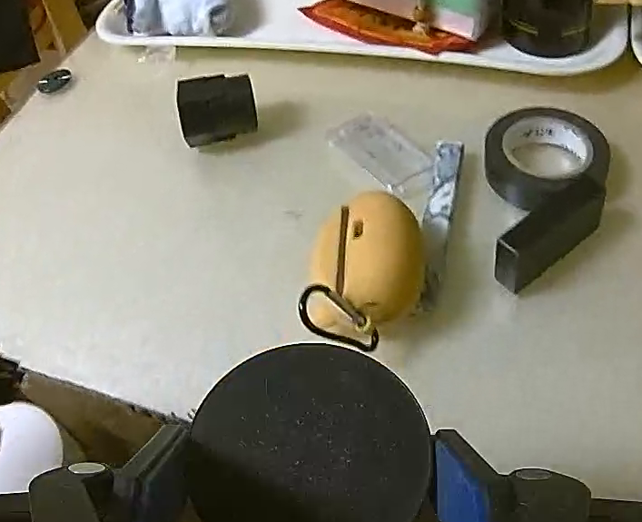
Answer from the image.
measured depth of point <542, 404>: 28.7 centimetres
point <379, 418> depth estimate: 12.9 centimetres
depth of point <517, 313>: 31.9 centimetres
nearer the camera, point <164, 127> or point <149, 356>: point <149, 356>
